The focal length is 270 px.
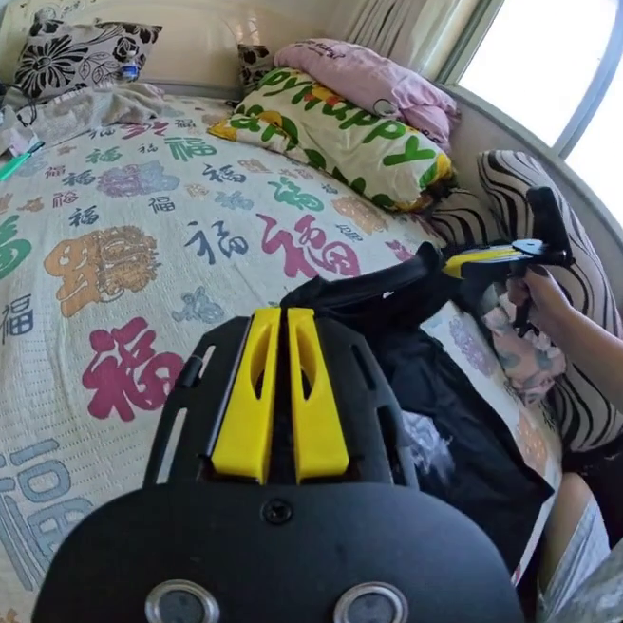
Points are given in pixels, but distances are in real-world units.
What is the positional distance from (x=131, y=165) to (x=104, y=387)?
537 millimetres

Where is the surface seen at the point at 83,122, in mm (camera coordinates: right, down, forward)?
(-678, -572, 483)

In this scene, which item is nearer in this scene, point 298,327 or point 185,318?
point 298,327

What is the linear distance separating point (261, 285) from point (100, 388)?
266 mm

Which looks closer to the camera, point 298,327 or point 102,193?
point 298,327

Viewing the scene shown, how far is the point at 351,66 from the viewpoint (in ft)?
2.430

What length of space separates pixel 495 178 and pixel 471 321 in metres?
0.521

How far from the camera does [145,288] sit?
32.2 cm

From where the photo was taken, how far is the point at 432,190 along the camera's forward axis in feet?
3.087

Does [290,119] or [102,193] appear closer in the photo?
[102,193]

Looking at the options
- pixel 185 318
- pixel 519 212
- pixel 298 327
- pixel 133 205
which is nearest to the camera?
pixel 298 327

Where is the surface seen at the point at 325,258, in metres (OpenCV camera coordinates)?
(0.027, -0.101, 0.508)

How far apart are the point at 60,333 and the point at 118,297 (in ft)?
0.303

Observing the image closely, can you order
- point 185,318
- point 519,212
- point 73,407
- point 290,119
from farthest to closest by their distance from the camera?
point 290,119
point 519,212
point 185,318
point 73,407

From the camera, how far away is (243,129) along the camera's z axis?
751 millimetres

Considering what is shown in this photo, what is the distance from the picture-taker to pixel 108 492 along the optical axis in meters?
0.172

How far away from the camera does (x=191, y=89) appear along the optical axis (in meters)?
0.995

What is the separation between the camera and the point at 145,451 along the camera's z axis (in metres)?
0.213

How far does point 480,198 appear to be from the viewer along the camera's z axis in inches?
33.79

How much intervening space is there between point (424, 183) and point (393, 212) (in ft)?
0.487

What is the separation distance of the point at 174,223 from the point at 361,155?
0.644 m

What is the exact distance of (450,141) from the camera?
972mm

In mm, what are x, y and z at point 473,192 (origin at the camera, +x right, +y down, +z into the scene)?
(653, -461, 892)
